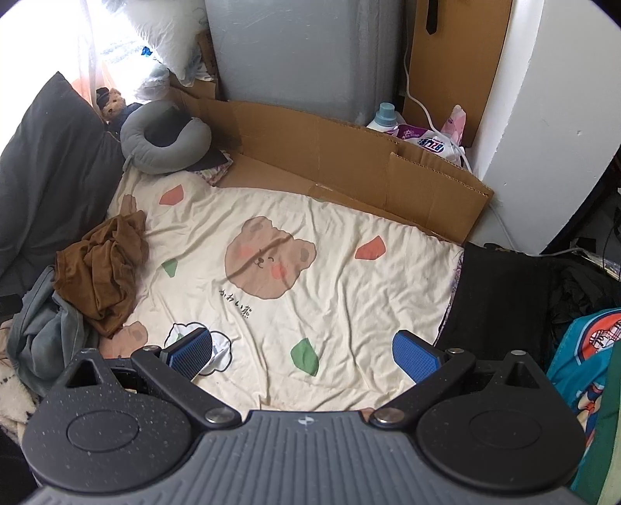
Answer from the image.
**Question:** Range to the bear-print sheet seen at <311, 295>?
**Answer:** About 64.3cm

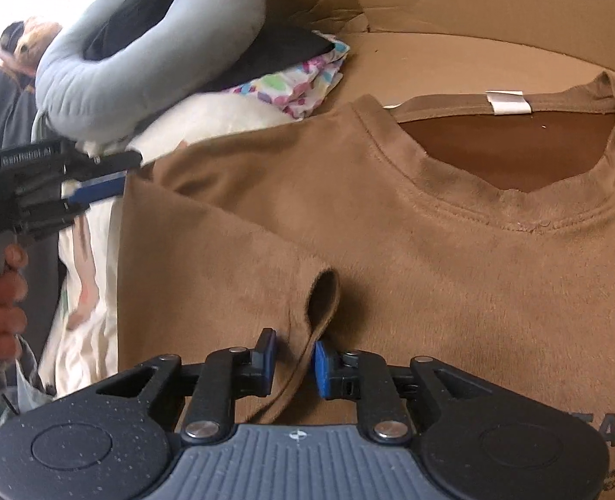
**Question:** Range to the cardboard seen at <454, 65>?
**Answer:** About 24.2cm

